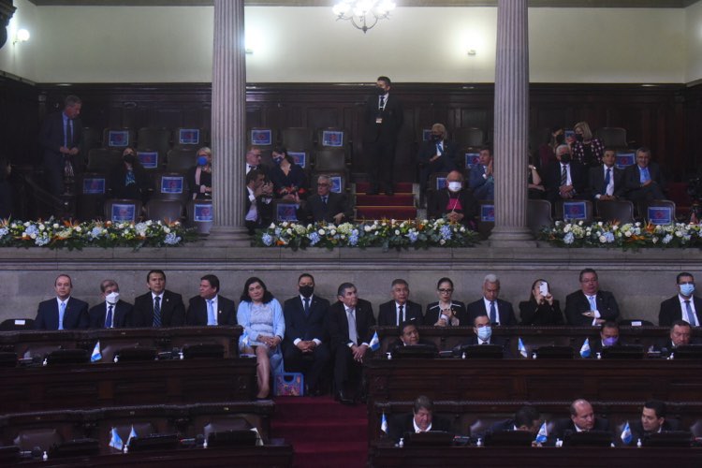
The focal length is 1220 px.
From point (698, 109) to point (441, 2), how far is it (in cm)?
498

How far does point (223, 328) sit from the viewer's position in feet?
43.4

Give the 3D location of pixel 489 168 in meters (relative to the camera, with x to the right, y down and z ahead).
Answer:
(2.00, -0.94, 17.64)

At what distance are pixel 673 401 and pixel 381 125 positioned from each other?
789 centimetres

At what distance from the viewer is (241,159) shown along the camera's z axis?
15570mm

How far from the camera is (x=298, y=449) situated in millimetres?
12445

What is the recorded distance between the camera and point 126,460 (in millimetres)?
9203

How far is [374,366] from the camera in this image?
12.3 m

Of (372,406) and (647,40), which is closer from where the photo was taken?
(372,406)

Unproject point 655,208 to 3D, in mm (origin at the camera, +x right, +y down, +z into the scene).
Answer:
(4344, -367, 17328)

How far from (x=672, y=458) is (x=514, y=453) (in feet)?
4.10

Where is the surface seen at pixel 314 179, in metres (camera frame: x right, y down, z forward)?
(-0.57, -0.86, 19.19)

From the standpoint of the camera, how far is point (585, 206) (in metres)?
17.3

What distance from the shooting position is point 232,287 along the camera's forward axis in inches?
605

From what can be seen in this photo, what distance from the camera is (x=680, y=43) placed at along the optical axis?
22172 mm

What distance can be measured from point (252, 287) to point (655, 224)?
6122mm

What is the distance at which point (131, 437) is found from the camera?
9.74 m

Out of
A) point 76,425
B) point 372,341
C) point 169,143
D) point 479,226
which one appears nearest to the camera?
point 76,425

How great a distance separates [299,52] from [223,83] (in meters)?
6.65

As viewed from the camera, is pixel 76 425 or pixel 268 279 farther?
pixel 268 279

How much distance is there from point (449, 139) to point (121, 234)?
686 cm

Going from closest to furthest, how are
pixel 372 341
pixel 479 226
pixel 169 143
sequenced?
pixel 372 341 → pixel 479 226 → pixel 169 143
